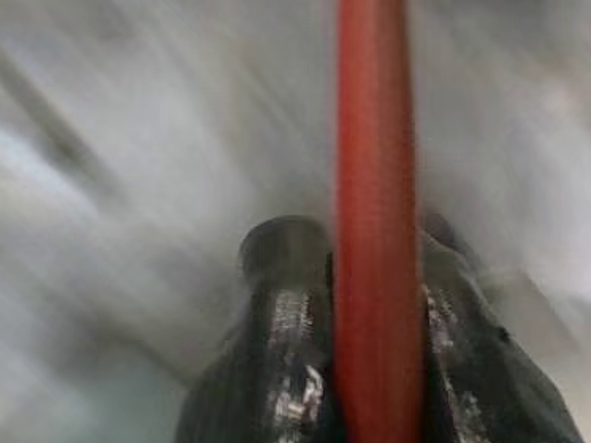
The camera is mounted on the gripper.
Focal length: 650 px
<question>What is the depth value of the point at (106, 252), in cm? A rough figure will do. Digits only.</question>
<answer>72</answer>
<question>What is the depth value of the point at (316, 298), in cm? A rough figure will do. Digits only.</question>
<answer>7</answer>
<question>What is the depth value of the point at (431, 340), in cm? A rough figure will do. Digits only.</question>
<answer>6</answer>
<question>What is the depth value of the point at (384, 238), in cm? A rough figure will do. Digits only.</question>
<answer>6</answer>
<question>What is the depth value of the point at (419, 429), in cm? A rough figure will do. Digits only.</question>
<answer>6</answer>
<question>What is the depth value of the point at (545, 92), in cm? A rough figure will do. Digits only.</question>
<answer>63</answer>
